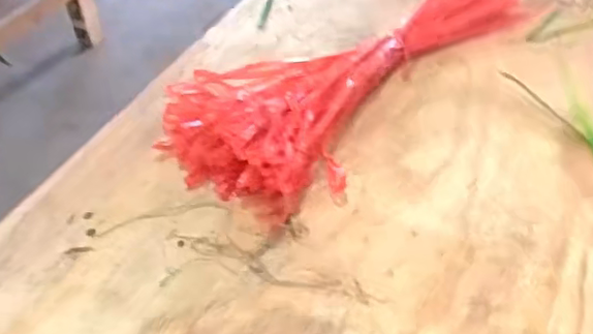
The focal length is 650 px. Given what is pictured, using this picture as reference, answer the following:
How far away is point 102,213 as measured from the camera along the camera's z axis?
0.456 meters

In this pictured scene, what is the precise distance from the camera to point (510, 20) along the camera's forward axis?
1.897ft

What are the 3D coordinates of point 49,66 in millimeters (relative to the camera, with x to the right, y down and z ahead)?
(-626, -254, 1677)

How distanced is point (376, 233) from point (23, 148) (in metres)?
1.367

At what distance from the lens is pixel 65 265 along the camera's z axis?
424 millimetres

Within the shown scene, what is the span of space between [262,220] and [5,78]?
1.317 m

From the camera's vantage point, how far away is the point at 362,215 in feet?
1.409

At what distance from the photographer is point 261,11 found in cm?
62.9

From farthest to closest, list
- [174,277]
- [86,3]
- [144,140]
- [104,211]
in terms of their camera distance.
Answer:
[86,3], [144,140], [104,211], [174,277]

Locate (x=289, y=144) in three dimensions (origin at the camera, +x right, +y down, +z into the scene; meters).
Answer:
(-0.004, -0.015, 0.428)

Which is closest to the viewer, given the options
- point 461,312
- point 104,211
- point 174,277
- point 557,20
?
point 461,312

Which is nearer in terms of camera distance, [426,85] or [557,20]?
[426,85]

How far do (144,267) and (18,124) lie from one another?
129.5cm

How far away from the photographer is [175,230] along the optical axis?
1.432 feet

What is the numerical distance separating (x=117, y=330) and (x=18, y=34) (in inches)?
47.63

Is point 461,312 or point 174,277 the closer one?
point 461,312

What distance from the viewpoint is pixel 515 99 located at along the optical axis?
1.627ft

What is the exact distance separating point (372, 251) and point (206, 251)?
106 millimetres

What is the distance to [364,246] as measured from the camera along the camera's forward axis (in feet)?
1.343

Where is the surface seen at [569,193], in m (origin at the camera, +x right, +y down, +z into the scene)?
(0.179, 0.018, 0.424)

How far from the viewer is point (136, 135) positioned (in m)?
0.514

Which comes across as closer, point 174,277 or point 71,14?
point 174,277

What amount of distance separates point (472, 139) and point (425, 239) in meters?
0.103
